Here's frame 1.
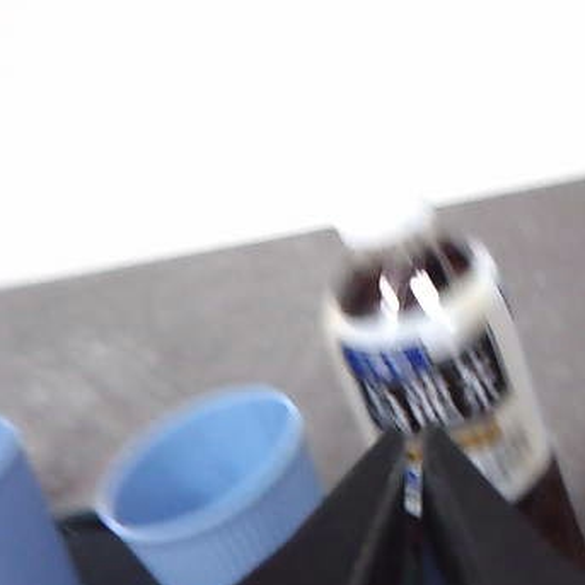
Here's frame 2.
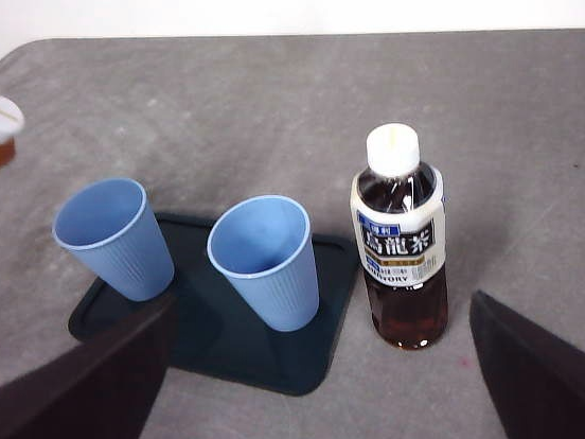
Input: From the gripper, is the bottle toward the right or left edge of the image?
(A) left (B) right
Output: B
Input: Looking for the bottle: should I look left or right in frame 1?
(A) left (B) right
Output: B
